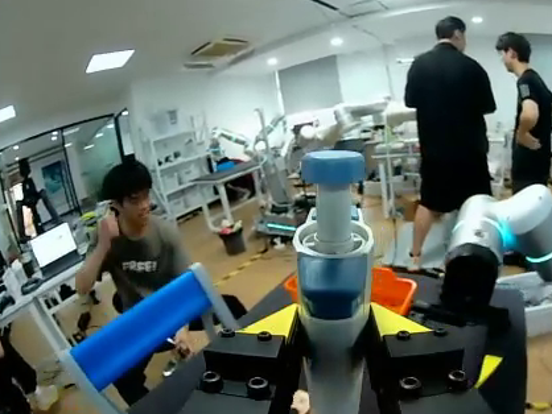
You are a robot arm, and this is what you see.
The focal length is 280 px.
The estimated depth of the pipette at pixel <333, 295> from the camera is 0.08 meters.
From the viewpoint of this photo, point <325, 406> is 0.10 meters away.
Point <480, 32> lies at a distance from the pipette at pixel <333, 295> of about 5.29 meters.
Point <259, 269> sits 2.55 meters from the camera.
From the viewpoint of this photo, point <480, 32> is 3.05 meters away.
